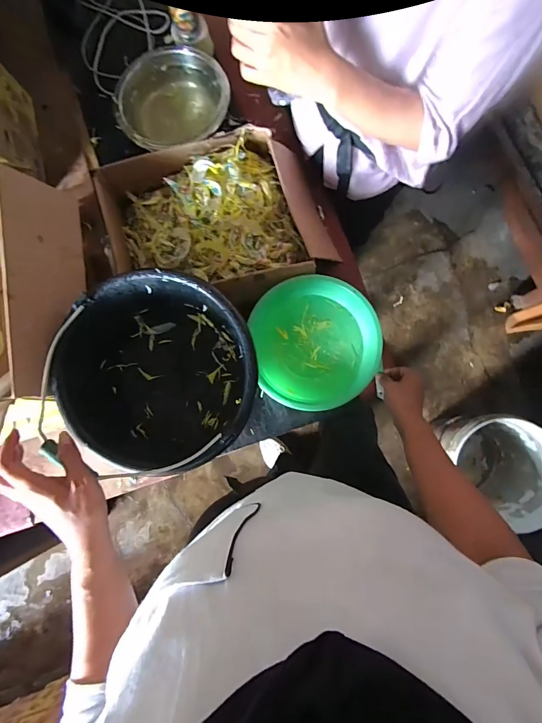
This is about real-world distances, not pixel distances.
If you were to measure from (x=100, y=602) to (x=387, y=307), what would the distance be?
50.53 inches

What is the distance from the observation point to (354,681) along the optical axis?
16.9 centimetres

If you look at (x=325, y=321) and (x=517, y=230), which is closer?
(x=325, y=321)

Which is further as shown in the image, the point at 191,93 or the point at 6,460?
the point at 191,93

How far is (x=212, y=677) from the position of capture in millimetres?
196

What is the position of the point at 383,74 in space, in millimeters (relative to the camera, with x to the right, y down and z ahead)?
(141, -358, 438)

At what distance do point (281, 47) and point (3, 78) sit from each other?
0.643 m

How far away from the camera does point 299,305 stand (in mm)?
650

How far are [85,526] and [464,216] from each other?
1.598m

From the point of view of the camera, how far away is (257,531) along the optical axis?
276mm

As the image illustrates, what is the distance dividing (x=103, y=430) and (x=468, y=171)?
1.558 m

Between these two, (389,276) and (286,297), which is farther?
(389,276)

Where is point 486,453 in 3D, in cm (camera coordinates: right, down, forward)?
(77.8, 33.4, 126.8)

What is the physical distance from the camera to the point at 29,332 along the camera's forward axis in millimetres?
467

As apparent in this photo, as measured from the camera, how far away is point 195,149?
2.055 feet

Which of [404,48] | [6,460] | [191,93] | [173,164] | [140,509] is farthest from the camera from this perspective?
[140,509]

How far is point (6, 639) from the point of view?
1272 mm

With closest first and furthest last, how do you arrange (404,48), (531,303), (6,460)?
(6,460) < (404,48) < (531,303)

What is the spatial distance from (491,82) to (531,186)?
35.71 inches

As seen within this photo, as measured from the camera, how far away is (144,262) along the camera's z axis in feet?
2.178

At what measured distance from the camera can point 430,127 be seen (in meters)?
0.452

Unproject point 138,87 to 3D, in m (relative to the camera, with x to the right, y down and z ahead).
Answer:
(-0.272, -0.562, 0.719)

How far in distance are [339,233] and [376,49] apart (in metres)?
0.315
